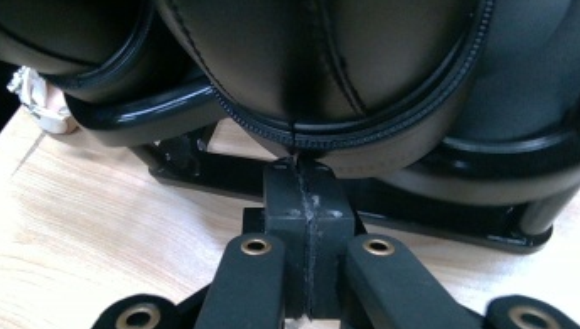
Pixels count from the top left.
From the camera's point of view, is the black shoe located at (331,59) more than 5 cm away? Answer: Yep.
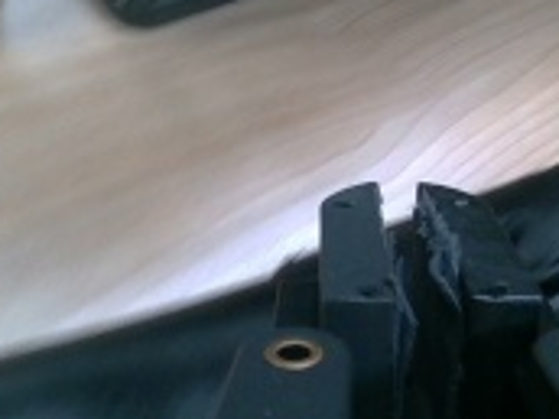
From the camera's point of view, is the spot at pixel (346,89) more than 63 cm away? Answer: Nope.
